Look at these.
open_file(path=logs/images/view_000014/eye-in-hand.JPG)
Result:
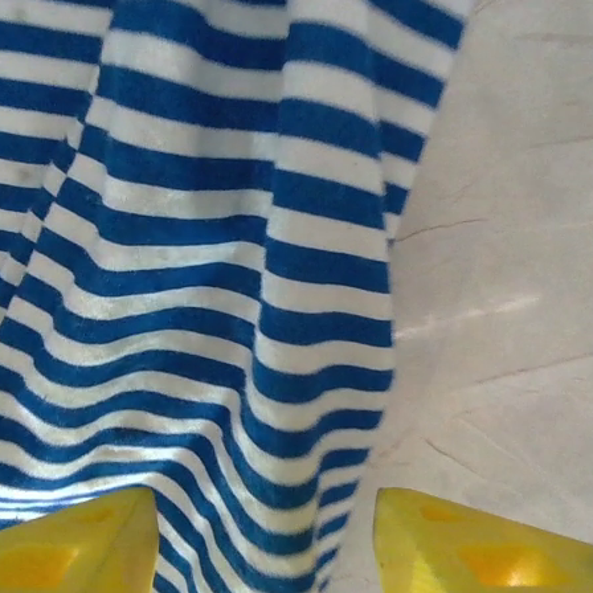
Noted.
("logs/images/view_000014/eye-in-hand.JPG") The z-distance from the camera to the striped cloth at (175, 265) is 0.092 m.
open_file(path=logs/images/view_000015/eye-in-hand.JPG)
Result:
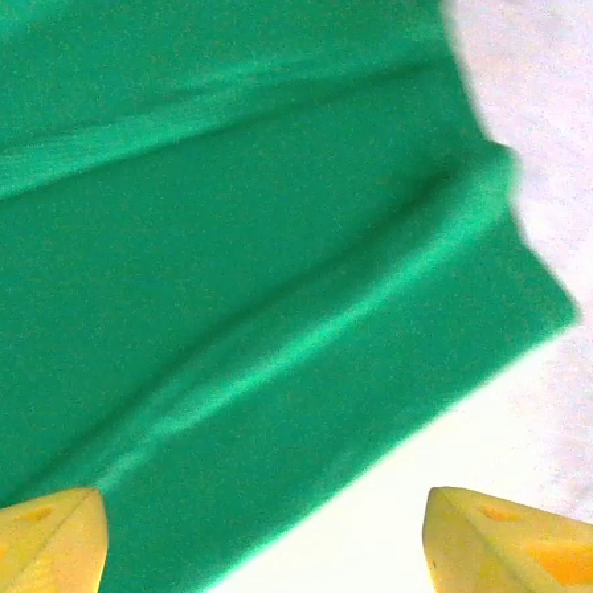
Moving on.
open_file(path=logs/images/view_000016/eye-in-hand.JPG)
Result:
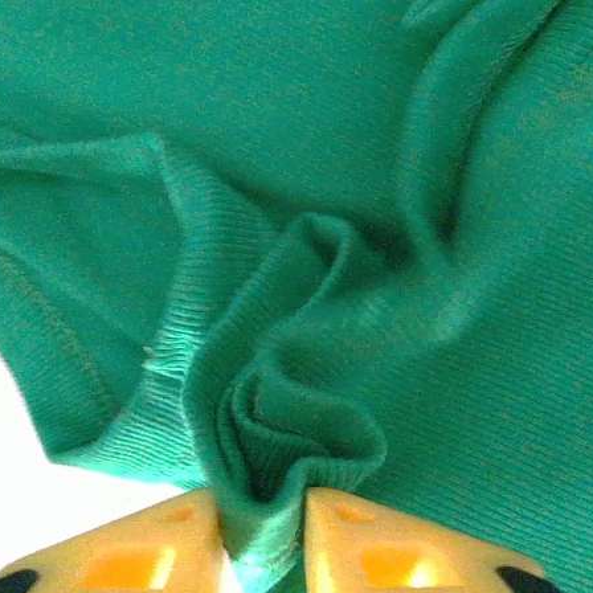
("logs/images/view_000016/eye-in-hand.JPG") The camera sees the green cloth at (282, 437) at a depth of 0.093 m.
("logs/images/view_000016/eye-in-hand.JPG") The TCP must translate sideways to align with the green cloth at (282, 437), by 0.003 m to the right.
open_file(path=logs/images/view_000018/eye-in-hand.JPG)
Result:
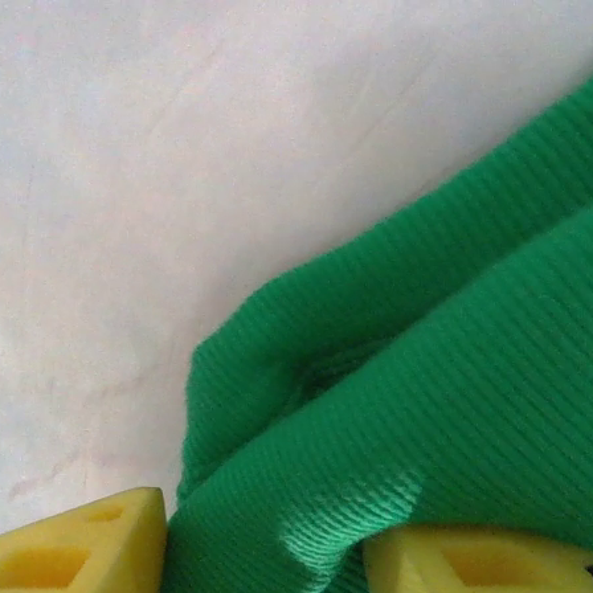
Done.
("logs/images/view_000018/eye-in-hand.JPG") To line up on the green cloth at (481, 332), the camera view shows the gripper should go up.
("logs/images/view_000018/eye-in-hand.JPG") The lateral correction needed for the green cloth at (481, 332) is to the right.
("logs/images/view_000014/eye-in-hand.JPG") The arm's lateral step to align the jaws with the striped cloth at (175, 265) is 0.016 m to the left.
